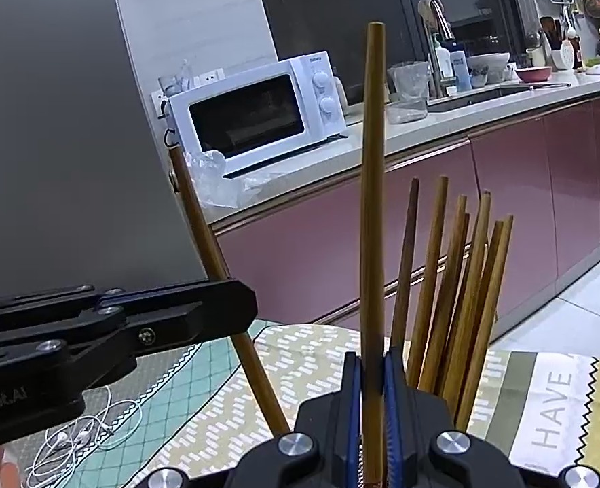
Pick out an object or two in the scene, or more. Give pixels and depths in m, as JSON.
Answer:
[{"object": "standing chopsticks", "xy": [467, 298], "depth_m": 0.161}]

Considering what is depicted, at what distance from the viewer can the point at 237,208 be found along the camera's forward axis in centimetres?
87.4

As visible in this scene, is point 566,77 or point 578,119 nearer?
point 578,119

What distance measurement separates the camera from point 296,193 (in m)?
0.922

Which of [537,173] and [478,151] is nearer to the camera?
[478,151]

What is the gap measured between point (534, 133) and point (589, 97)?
0.396 metres

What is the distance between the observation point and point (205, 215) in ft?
2.823

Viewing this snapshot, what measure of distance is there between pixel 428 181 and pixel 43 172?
34.92 inches

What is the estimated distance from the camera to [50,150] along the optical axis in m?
0.642

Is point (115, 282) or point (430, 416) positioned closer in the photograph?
point (430, 416)

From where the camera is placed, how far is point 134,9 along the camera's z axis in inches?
45.56

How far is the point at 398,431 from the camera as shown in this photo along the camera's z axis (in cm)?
8.1

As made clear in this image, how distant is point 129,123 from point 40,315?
637 mm

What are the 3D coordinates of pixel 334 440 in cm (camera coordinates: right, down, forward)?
(0.6, 4.2, 8.3)

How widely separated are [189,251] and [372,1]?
4.446 ft

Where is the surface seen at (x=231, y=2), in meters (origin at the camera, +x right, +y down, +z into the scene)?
(-0.266, -0.833, 1.266)

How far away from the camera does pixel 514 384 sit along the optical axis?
0.923ft

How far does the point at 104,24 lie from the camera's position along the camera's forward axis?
621 mm
